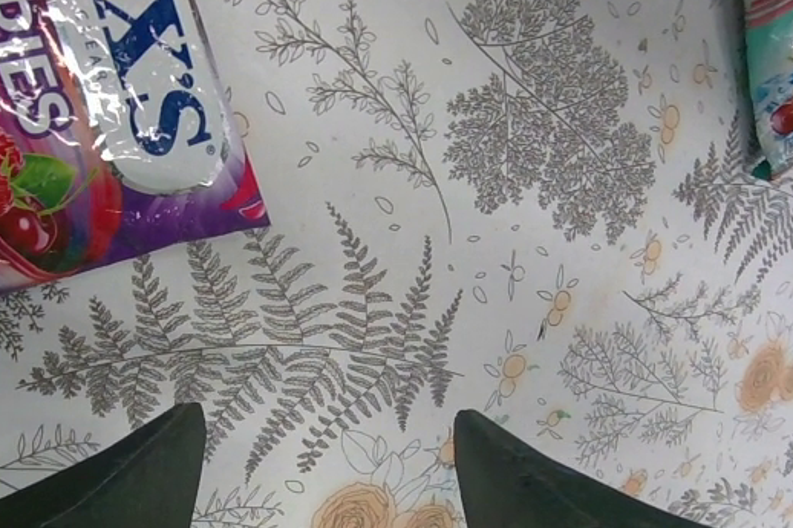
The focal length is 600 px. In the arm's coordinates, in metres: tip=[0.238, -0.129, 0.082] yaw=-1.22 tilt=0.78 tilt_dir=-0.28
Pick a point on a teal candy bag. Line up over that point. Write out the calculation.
Teal candy bag: at (789, 8)
Going straight down, the gripper lands at: (235, 359)
Gap right in the picture ≈ 0.231 m
Gap up in the picture ≈ 0.127 m
Picture right, in the arm's axes = (cos(yaw), sin(yaw)) = (cos(-1.22), sin(-1.22)) = (0.344, -0.939)
Picture up, in the arm's axes = (-sin(yaw), cos(yaw)) = (0.939, 0.344)
Move = gap right * picture right + gap up * picture up = 0.231 * (0.344, -0.939) + 0.127 * (0.939, 0.344) = (0.199, -0.173) m
Target = tip + move = (0.238, -0.129) + (0.199, -0.173) = (0.437, -0.302) m
Distance to move = sqrt(0.199^2 + (-0.173)^2) = 0.264 m
Lined up before the move (within 0.02 m)? 0.264 >= 0.02, so no
